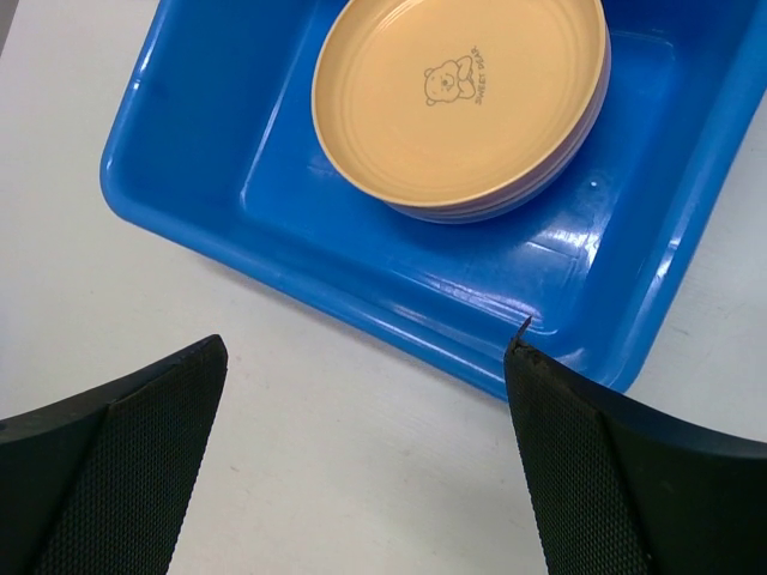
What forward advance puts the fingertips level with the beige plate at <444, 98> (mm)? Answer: 233 mm
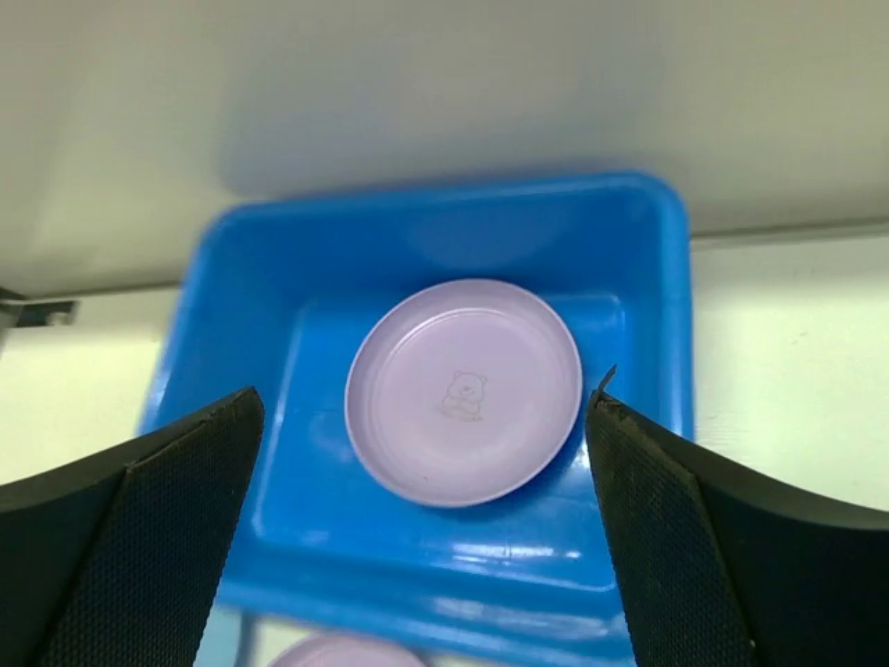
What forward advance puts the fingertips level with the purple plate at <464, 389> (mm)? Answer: 180 mm
